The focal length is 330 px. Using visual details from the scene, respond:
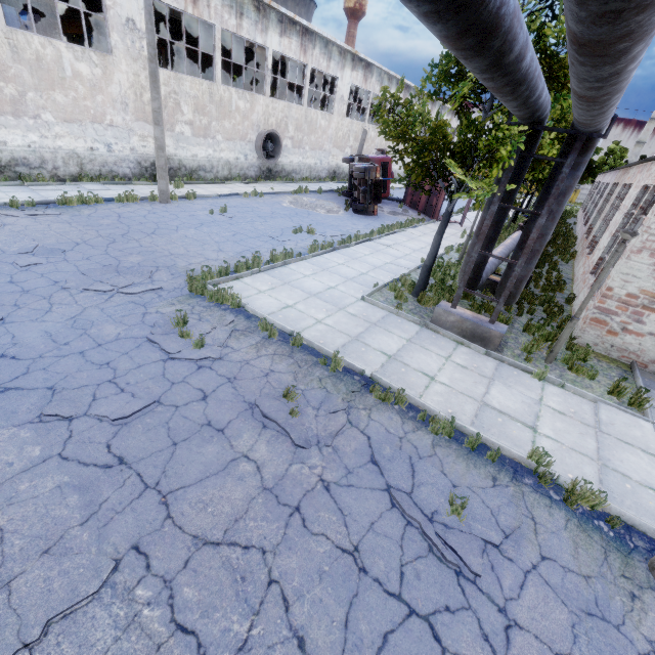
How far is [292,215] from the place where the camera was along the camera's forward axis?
17.3 meters

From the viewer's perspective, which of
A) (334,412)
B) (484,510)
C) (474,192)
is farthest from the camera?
(474,192)

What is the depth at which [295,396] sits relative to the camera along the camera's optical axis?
5.53 m

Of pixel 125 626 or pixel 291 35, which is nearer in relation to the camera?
pixel 125 626

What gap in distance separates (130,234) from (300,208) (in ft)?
33.7

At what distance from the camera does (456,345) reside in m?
8.27

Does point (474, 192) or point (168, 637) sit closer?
point (168, 637)

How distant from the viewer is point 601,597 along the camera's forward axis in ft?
12.4

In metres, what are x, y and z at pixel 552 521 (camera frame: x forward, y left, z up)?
(4.50, -3.09, -2.66)

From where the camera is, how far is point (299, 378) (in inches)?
242

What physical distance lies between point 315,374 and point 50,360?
4.53m

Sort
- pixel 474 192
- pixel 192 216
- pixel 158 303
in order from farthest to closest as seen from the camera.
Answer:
pixel 192 216 > pixel 474 192 > pixel 158 303

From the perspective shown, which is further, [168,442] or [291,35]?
[291,35]

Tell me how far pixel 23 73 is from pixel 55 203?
5.61 meters

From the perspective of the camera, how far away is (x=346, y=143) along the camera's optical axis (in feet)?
104

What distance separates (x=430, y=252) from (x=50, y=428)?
9441 millimetres

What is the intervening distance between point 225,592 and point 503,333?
24.5ft

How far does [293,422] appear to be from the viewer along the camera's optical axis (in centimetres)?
517

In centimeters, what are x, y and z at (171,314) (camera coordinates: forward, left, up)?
(718, 342, 28)

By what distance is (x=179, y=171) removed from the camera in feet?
64.5

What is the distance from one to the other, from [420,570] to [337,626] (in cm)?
111

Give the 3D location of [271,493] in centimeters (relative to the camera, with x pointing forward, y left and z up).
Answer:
(418, 71, -212)

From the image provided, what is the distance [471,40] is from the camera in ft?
8.73
